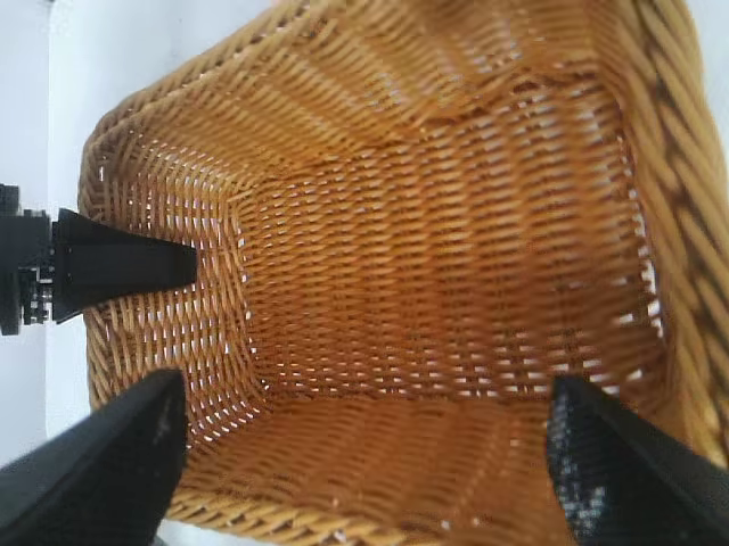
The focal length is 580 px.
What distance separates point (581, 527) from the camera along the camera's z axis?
0.108 m

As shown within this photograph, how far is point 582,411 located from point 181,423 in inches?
3.03

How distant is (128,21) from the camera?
19.79 inches

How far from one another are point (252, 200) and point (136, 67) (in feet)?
0.799

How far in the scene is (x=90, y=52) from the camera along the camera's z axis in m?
0.546

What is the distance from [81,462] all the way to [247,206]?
27.2 cm

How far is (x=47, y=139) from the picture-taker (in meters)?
0.601

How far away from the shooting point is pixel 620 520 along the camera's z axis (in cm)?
9.5

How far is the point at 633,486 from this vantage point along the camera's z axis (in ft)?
0.296

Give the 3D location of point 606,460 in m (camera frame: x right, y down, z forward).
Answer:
(0.037, 0.032, 0.098)

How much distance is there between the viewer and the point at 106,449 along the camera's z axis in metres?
0.087

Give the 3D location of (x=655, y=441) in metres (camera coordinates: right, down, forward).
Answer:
(0.043, 0.027, 0.093)

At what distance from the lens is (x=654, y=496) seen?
0.084 meters

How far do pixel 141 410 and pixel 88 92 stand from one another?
546 mm

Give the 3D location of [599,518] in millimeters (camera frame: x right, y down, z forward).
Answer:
(37, 43, 101)

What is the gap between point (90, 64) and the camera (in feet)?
1.792
